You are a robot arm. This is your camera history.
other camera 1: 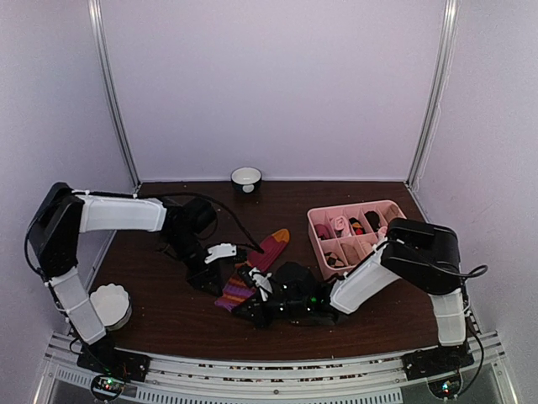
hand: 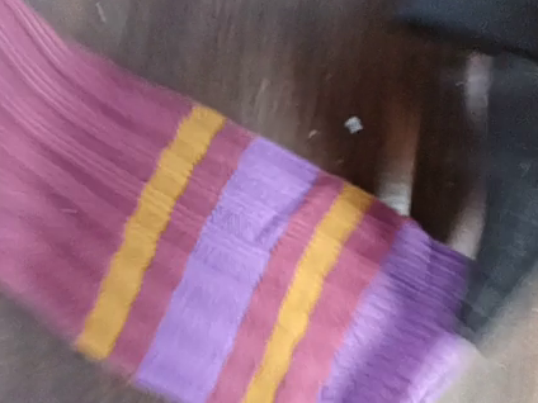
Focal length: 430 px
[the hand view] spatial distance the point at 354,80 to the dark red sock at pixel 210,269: 3.2 in
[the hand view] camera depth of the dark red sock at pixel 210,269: 5.0 in
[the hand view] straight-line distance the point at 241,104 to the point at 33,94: 2.7 in
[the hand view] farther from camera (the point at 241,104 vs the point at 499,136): the point at 241,104
